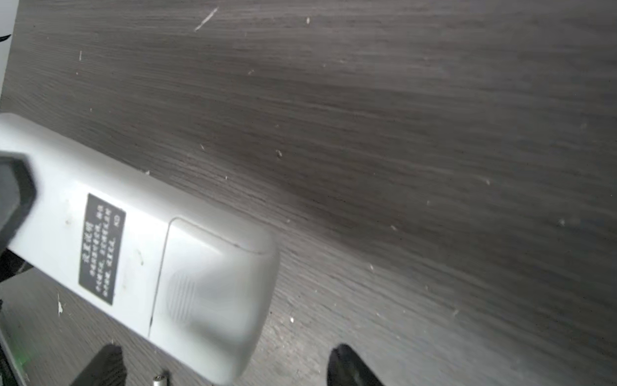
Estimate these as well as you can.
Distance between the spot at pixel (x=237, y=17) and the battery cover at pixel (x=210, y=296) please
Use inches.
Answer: Roughly 6.9 inches.
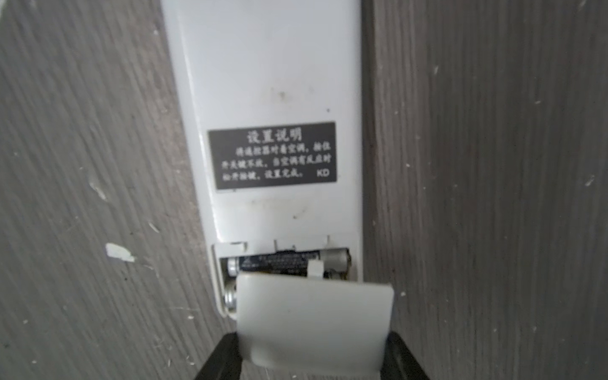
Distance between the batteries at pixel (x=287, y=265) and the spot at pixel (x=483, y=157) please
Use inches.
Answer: Roughly 3.2 inches.
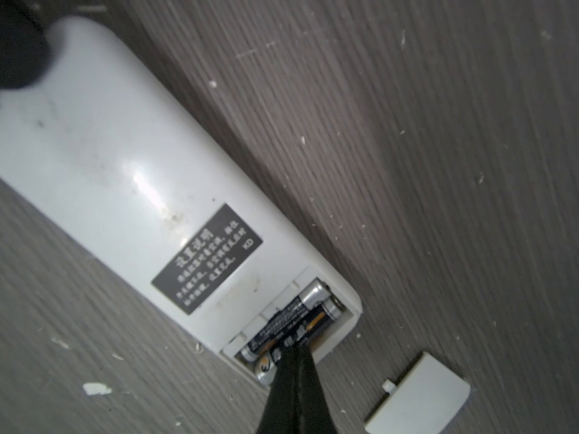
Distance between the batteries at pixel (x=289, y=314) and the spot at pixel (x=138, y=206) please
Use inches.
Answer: Roughly 2.4 inches.
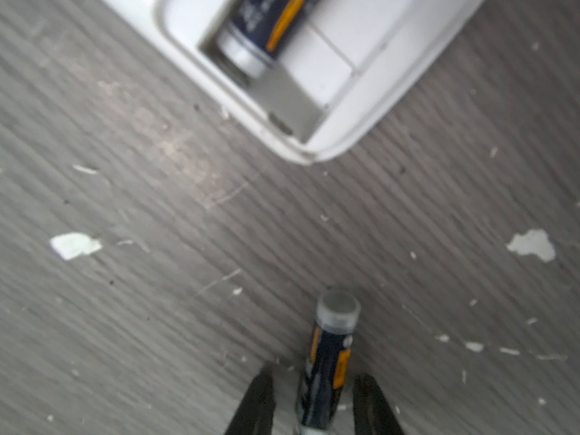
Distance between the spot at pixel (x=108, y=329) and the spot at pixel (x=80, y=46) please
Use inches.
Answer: Roughly 2.5 inches.
